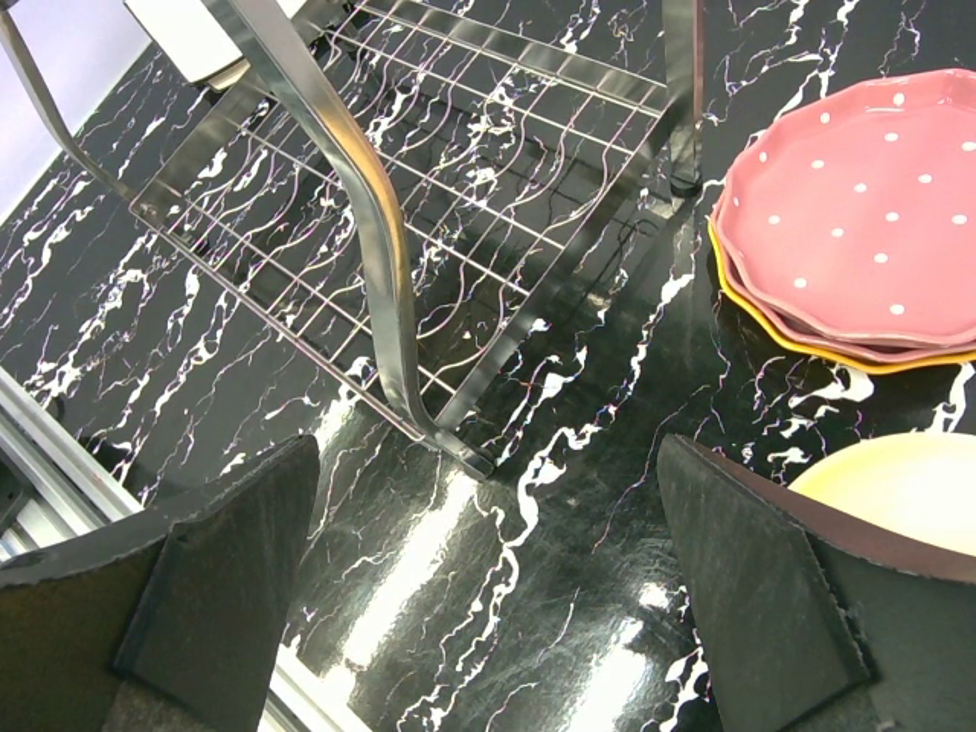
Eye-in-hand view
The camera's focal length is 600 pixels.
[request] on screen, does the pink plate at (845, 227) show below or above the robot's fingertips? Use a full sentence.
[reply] The pink plate at (845, 227) appears above the robot's fingertips in the shot.
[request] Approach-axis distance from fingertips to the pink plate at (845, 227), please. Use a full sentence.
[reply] Only counting the approach direction, the pink plate at (845, 227) is forward of the fingertip plane by 0.212 metres.
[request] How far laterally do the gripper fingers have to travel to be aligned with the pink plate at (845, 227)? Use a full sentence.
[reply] In the left-right direction, the pink plate at (845, 227) is displaced from the claw by 0.213 metres to the right.
